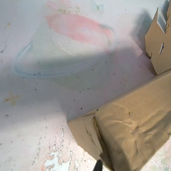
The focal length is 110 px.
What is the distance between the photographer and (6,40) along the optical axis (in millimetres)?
270

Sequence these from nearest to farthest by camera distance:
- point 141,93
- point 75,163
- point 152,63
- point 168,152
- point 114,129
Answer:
point 114,129 → point 141,93 → point 75,163 → point 168,152 → point 152,63

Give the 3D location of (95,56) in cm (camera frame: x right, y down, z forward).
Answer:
(3.0, -7.0, 30.9)

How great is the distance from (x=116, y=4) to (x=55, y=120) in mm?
390

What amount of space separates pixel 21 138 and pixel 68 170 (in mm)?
102

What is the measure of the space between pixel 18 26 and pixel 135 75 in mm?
297

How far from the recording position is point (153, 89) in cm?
11.4

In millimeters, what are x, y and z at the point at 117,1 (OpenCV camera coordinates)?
(115, -263, 398)

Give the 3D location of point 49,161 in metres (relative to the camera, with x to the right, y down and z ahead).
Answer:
(-0.064, 0.132, 0.214)

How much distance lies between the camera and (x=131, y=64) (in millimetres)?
329

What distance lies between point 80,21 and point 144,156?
1.091ft

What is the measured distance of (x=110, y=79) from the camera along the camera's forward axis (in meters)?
0.297

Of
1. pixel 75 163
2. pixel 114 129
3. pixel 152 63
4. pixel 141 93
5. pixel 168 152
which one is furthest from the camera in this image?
pixel 152 63

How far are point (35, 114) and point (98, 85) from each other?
143mm

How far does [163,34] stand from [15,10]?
18.47 inches

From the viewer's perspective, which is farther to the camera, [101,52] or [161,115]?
[101,52]

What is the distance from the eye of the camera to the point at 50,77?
26.5 cm

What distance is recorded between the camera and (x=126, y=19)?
1.256ft

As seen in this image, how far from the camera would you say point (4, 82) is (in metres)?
0.244

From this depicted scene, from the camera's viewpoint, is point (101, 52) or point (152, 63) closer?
point (101, 52)

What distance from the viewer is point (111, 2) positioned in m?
0.388

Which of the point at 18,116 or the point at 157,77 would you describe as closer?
the point at 157,77

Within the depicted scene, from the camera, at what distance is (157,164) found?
9.85 inches
